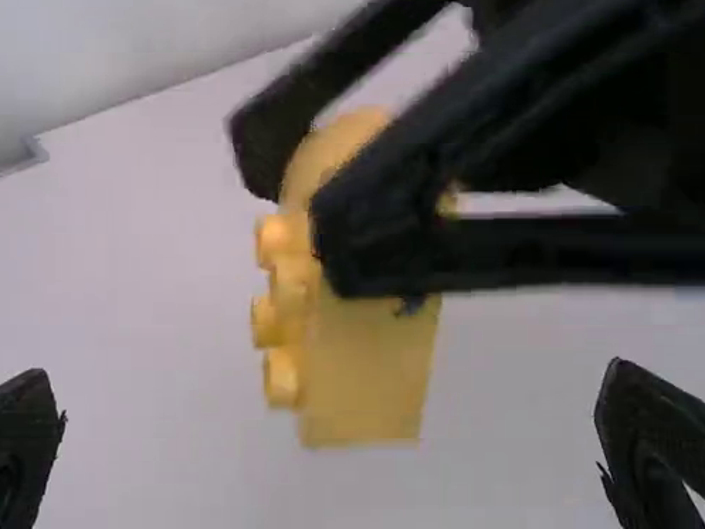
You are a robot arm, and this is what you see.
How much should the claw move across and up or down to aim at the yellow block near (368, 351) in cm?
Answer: 0.7 centimetres to the right, then 1.1 centimetres up
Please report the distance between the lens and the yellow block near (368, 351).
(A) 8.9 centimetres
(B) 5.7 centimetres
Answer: A
